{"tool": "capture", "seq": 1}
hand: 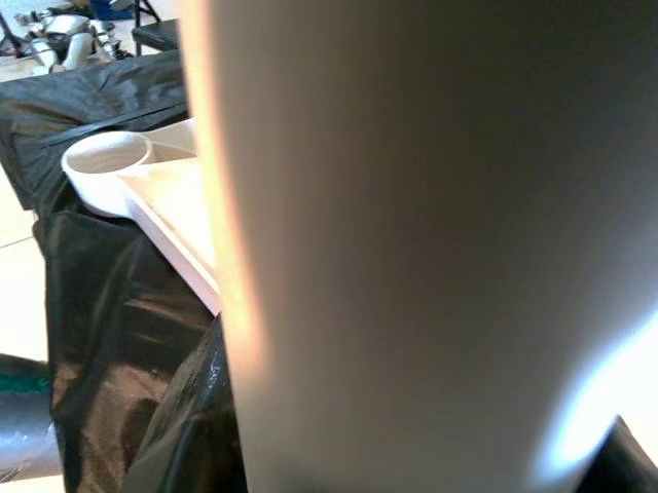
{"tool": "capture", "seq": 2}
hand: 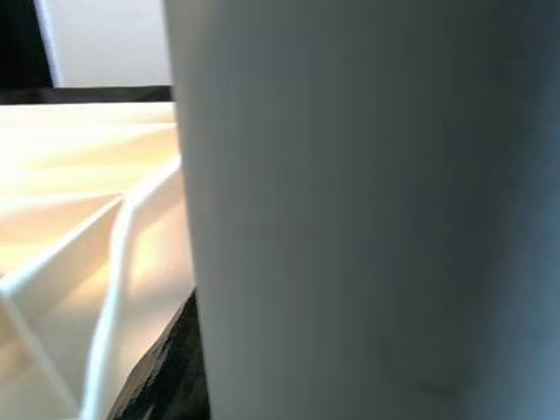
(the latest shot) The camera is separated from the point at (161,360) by 0.07 metres.
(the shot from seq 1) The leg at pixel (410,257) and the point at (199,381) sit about 0.04 metres from each other.
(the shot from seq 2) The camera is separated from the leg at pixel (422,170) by 0.05 metres.
